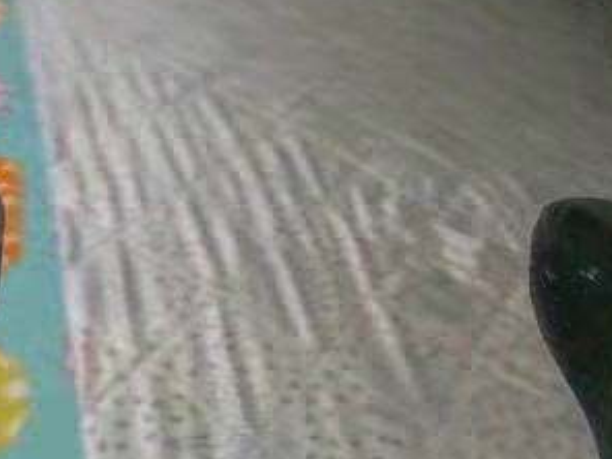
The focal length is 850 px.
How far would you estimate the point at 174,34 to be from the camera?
947 mm

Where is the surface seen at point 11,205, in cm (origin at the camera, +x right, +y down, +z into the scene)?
(-22.9, -1.8, 63.4)

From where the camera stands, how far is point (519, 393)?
67.6 centimetres

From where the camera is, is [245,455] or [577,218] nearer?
[577,218]

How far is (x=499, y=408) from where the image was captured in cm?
65.2

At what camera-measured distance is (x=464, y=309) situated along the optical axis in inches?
28.90

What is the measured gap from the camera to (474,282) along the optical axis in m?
0.77

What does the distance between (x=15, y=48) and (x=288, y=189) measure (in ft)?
1.02

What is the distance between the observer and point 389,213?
0.81 metres

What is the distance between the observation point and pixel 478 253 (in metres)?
0.81

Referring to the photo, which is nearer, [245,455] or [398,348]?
[245,455]

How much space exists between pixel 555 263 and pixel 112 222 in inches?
23.08

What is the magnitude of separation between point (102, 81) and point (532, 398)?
48.5 centimetres

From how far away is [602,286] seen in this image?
0.302 ft

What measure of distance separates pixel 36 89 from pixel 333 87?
0.36m

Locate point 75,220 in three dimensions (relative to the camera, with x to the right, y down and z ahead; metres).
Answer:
(-0.181, -0.007, 0.647)

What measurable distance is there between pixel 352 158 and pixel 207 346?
0.33 metres

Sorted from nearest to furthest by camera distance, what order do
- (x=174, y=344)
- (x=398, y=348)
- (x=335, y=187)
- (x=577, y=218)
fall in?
1. (x=577, y=218)
2. (x=174, y=344)
3. (x=398, y=348)
4. (x=335, y=187)

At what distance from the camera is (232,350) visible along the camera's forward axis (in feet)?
1.97

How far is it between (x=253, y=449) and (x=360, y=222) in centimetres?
29.3

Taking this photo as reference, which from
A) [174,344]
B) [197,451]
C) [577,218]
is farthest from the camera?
[174,344]

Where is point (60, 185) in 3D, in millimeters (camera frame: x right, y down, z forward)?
(-201, -36, 674)
